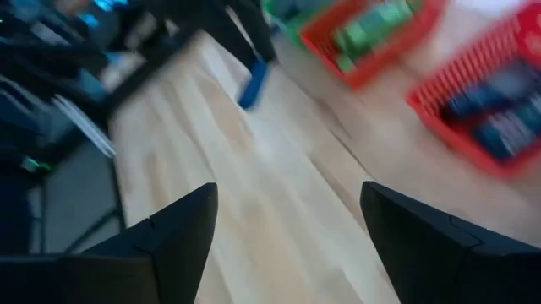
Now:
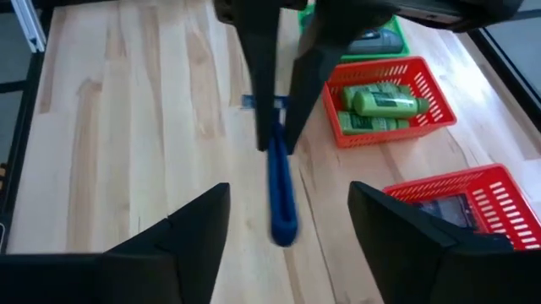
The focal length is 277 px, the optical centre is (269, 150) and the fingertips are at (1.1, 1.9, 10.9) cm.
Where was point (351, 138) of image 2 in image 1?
[357, 73]
